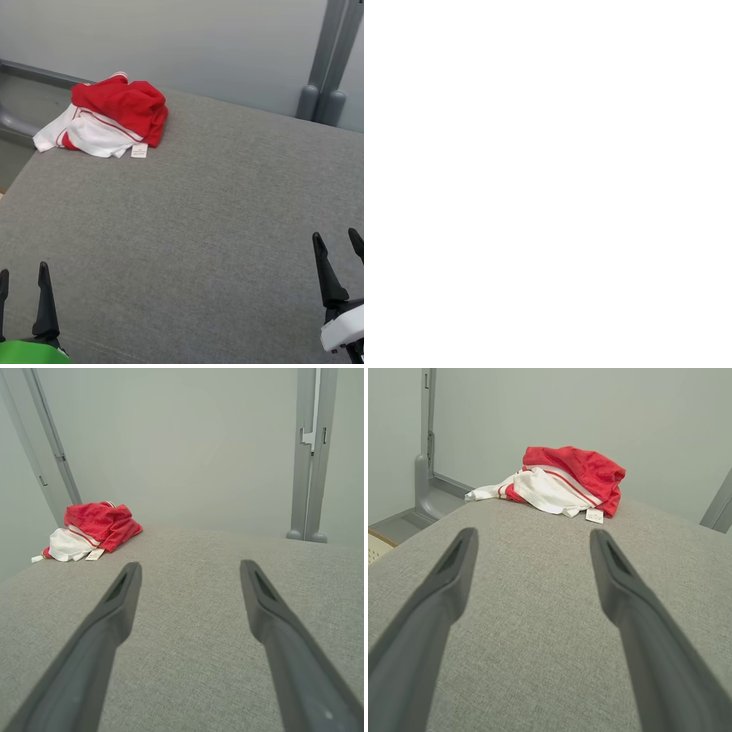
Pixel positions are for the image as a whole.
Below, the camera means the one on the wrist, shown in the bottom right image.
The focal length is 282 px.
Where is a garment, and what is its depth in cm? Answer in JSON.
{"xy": [568, 480], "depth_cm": 43.3}
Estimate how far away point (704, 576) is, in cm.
34.0
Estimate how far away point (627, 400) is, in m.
0.744
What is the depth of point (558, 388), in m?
0.808
